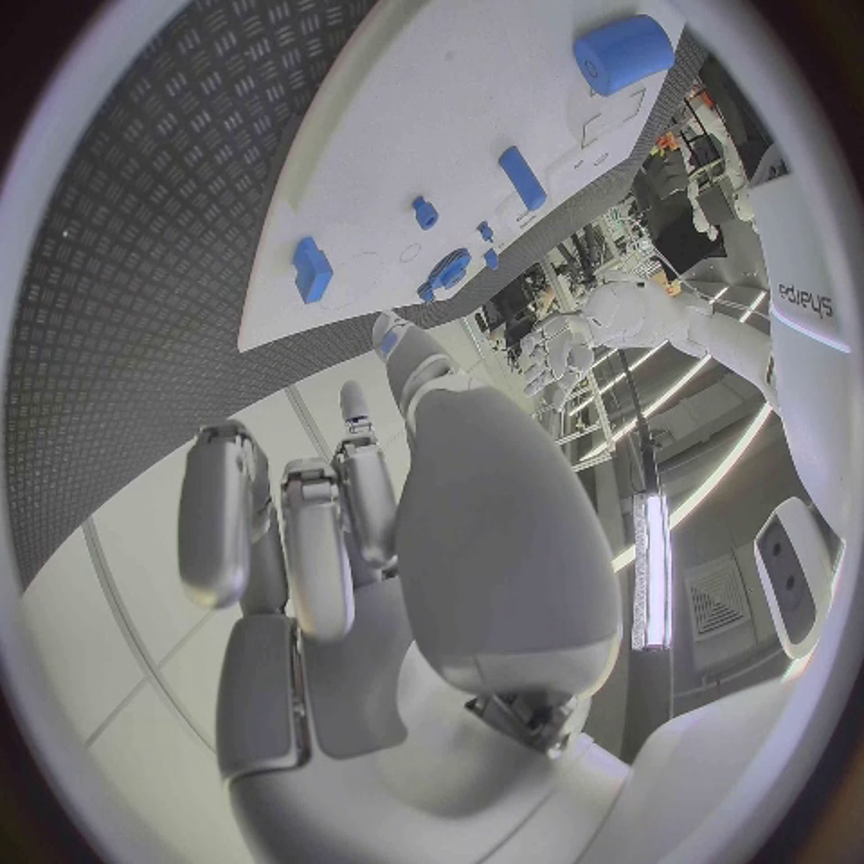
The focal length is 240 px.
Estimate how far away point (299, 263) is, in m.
0.117
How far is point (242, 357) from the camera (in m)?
0.175
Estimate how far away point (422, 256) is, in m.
0.229
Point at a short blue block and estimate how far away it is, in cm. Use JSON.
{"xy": [314, 269], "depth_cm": 11.5}
